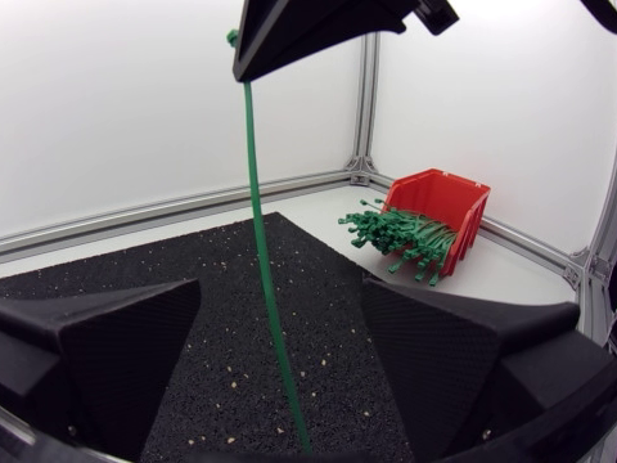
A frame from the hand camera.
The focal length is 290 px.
Q: distance between the spot at (351, 363) and the spot at (330, 389)? Use cm. A rough figure will do. Leave out the unit.
Answer: 4
Distance from camera: which is greater, the spot at (275, 136) or the spot at (351, 363)?
Answer: spot at (275, 136)
Estimate the distance from the camera to the spot at (339, 68). Use cm. A rough figure will do. Leave out the unit.
Answer: 70
Am I right that the spot at (172, 355) is closer to the camera than the spot at (113, 205), or not? (Y/N)
Answer: Y
Taking 10 centimetres as the threshold, is the spot at (330, 389) beyond it from the camera? (Y/N)
Answer: Y
What's the length of the vector from the spot at (113, 205) to the spot at (339, 68)? Use cm. A rough figure will do. Leave out the unit.
Answer: 66
